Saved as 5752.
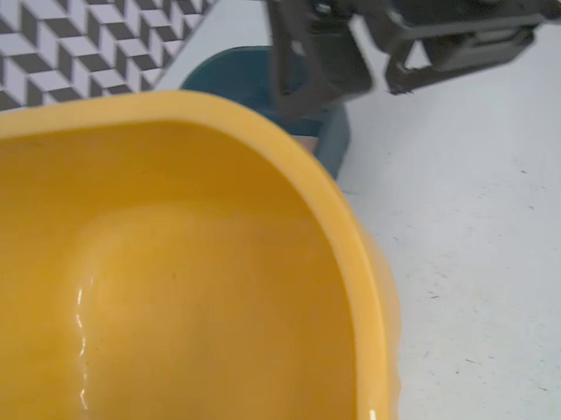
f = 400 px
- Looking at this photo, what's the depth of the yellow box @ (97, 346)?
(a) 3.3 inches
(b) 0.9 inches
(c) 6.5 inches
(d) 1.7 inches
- c
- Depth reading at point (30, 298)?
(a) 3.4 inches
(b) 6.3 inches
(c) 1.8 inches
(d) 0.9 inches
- b
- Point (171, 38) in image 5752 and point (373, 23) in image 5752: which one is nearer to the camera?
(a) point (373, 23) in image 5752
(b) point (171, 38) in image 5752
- a
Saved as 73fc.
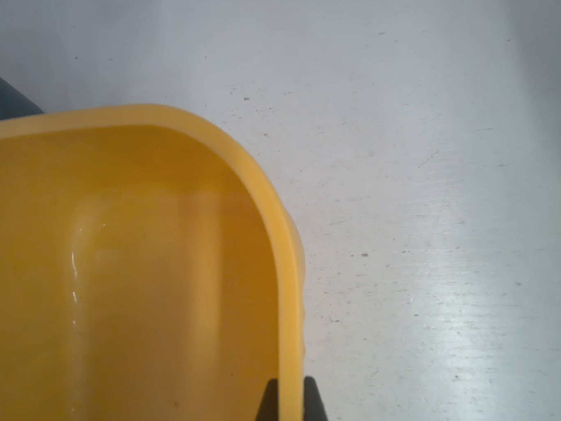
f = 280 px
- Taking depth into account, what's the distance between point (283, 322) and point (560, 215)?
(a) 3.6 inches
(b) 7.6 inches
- b
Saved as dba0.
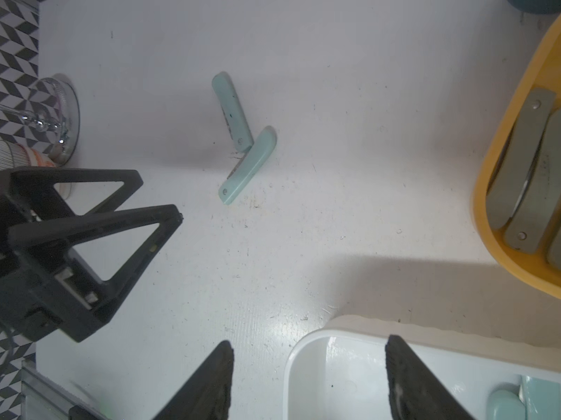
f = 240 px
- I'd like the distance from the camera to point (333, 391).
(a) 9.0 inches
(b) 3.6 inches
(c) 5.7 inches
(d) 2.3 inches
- a
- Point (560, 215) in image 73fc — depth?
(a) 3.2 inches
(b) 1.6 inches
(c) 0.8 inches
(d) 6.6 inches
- d
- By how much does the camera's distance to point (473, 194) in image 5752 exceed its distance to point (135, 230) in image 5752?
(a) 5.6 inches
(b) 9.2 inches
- a
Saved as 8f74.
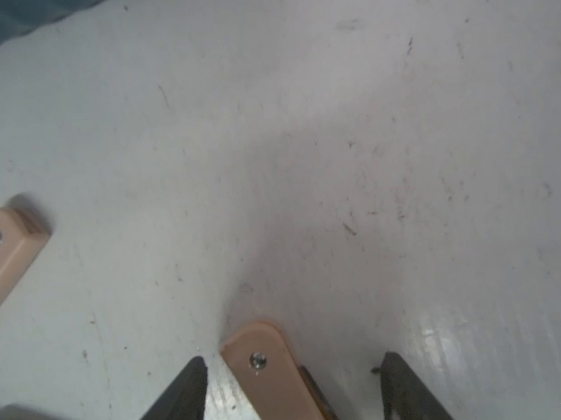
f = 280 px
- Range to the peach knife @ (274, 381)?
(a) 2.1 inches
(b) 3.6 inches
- b
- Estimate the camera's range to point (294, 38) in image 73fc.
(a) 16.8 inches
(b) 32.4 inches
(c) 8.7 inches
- c
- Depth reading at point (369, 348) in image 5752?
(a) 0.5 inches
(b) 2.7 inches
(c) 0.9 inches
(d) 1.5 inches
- b
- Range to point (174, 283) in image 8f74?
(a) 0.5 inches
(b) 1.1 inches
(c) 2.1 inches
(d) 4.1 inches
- d
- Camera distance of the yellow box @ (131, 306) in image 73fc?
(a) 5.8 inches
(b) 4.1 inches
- a
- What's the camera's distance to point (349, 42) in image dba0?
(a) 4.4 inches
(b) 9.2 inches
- b
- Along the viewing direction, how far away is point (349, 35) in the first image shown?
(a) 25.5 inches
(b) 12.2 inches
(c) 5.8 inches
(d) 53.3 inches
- c
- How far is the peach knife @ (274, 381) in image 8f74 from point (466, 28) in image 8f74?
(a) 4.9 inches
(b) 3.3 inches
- a
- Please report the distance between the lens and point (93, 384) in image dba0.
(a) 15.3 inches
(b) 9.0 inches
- a
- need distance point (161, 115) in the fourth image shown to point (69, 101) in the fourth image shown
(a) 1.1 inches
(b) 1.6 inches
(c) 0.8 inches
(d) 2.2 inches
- b
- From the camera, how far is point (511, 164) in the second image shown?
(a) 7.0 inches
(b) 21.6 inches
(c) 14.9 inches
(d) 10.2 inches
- a
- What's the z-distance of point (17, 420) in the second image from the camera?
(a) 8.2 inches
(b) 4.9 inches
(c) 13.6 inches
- b
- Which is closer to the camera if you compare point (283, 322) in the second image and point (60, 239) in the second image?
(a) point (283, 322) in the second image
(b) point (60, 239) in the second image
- a
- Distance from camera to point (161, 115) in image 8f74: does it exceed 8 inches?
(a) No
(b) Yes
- a
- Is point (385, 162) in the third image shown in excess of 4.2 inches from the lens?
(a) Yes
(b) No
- a
